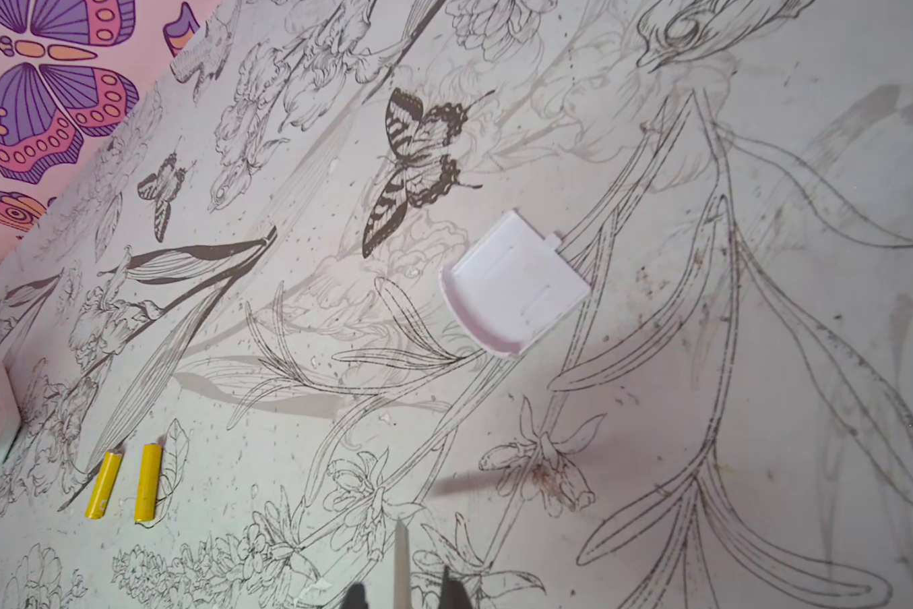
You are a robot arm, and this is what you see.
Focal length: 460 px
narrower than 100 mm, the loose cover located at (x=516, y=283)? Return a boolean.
True
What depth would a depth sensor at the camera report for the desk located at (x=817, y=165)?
Roughly 134 mm
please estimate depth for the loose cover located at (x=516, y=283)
Roughly 178 mm
